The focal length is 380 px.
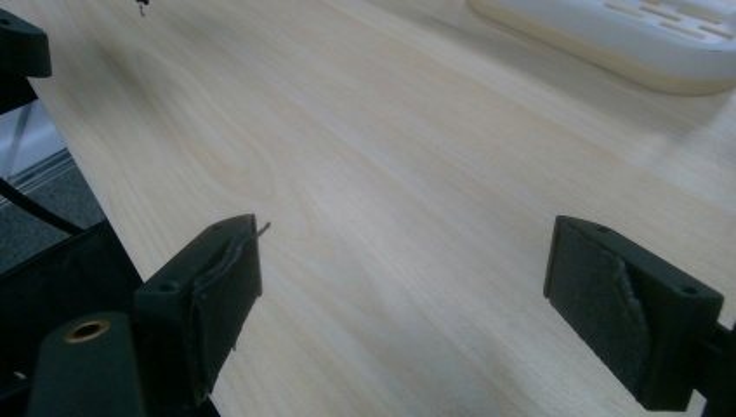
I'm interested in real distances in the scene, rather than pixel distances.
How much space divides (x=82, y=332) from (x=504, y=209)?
14.4 centimetres

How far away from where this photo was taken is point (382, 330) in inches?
5.32

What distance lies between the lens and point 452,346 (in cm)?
13.0

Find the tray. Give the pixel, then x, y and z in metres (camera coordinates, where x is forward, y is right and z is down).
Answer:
(627, 39), at (0.188, 0.131, -0.085)

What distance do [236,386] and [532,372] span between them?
9.9cm

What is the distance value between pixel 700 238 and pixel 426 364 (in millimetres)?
116

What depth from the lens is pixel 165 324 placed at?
0.062 meters

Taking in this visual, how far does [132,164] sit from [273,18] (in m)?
0.141

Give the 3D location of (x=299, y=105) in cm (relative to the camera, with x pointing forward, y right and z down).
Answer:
(20.8, -3.7, -5.7)

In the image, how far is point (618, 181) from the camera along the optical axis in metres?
0.162

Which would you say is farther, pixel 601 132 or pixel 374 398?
pixel 601 132

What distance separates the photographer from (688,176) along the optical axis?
16.0cm

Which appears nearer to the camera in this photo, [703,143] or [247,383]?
[247,383]

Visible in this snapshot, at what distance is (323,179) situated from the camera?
0.177m

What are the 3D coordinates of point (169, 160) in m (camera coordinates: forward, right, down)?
(0.194, -0.102, -0.025)

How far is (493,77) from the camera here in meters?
0.207

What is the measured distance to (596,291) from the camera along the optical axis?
8.1cm
